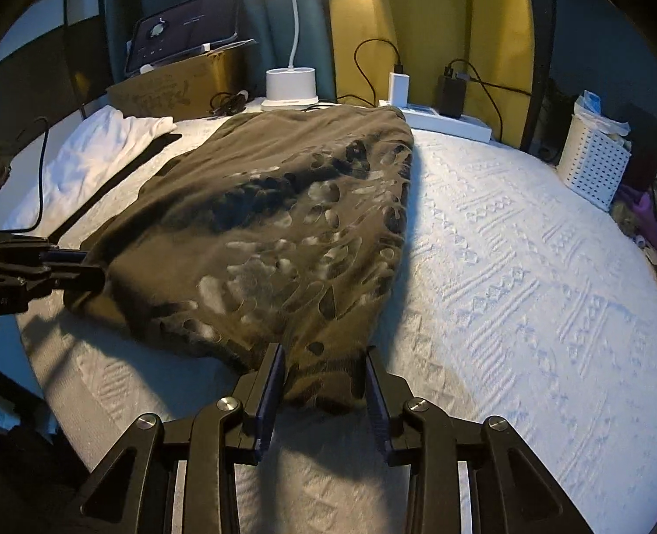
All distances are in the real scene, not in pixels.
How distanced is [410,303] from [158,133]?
421 millimetres

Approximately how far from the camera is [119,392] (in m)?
0.11

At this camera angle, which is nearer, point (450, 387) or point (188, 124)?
point (450, 387)

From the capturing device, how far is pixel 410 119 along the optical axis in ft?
1.18

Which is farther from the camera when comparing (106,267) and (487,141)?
(487,141)

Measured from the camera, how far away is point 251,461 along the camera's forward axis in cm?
6.1

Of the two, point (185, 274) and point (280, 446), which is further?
point (185, 274)

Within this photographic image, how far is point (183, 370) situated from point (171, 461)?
0.07 m

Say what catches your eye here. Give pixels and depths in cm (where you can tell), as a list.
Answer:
- power strip (447, 119): 34.8 cm
- sweatshirt (259, 231): 17.2 cm
- white textured bedspread (521, 292): 15.4 cm
- white basket (595, 160)

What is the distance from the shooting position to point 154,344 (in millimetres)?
125

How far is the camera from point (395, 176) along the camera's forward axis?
20.9 centimetres

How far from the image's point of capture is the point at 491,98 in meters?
0.32

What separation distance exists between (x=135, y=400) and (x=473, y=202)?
0.991 ft

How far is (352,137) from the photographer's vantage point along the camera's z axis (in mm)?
240

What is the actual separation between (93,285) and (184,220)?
0.09 m

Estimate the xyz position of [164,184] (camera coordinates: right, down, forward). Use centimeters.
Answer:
(-14.4, -7.6, 19.9)

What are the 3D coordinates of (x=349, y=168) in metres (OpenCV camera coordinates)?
(0.018, -0.082, 0.216)

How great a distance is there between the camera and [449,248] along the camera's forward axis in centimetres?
18.2
